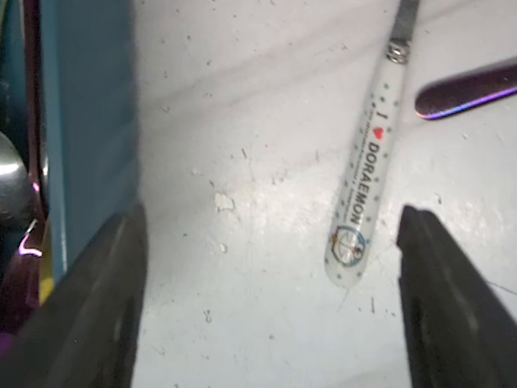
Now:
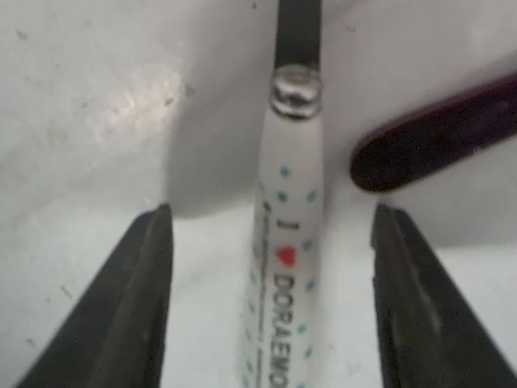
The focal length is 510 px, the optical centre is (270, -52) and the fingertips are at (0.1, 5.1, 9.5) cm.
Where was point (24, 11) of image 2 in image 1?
out of view
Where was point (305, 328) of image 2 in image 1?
[378, 180]
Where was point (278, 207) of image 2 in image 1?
[379, 105]
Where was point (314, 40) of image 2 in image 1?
[409, 32]
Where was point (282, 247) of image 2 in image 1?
[376, 127]
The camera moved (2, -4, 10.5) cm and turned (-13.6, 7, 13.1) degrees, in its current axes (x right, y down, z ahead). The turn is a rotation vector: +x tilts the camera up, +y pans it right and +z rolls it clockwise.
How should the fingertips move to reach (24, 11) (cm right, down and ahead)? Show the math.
Same point in image 1: out of view, so can't triangulate
Depth by eye ~ 9.0 cm
Right of the camera = (x - centre x) * depth / focal length = (24 - 270) * 9.0 / 510 = -4.3 cm
Down from the camera = (y - centre y) * depth / focal length = (11 - (-52)) * 9.0 / 510 = 1.1 cm
From the fingertips = (right, down, depth) - fingertips = (-4.3, 1.1, 9.0) - (0.1, 5.1, 9.5) = (-4.4, -4.0, -0.5) cm
Between the fingers? no
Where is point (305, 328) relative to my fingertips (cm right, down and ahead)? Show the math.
Same point in image 1: (378, 180)
Lens distortion: small
With the camera's turn undone = (378, 180) rotated by (13.6, -7, -13.1) degrees = (341, 23)
Parallax in y = 23 - 328 = -305 px
Pixels from centre = 23 - (-52) = 75 px
Depth = (focal length * move down - pixels from centre * move ahead) / parallax = (510 * (-4) - 75 * 10.5) / (-305) = (-2040 - 787.5) / (-305) = -2827.5 / (-305) = 9.3 cm
Right of the camera ~ 0.7 cm
Down from the camera ~ 6.5 cm
From the fingertips = (right, down, depth) - fingertips = (0.7, 6.5, 9.3) - (0.1, 5.1, 9.5) = (0.6, 1.4, -0.2) cm
Between the fingers? maybe
